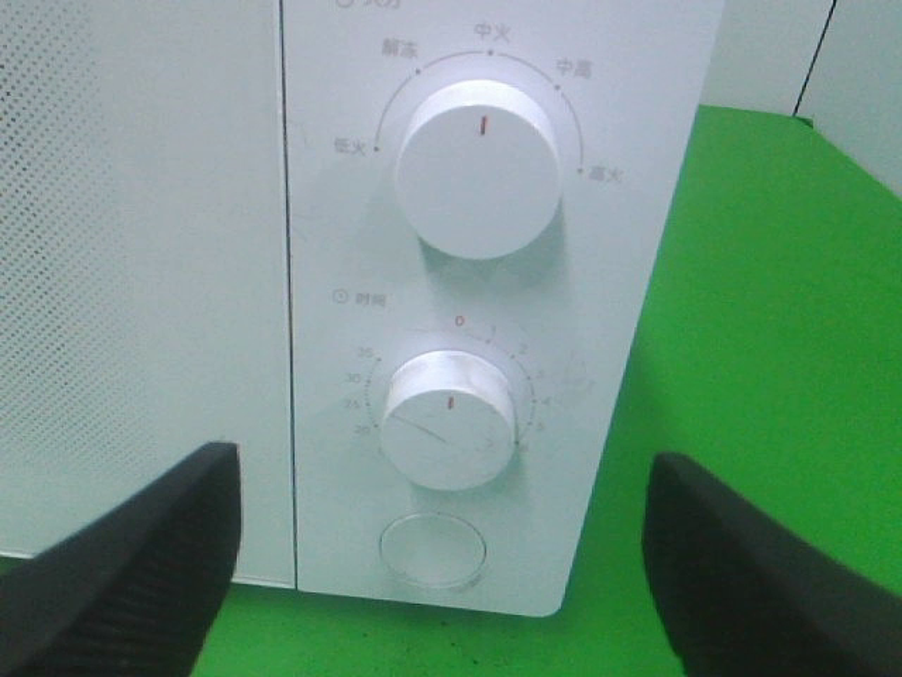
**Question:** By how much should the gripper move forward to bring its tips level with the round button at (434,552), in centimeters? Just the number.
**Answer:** 9.1

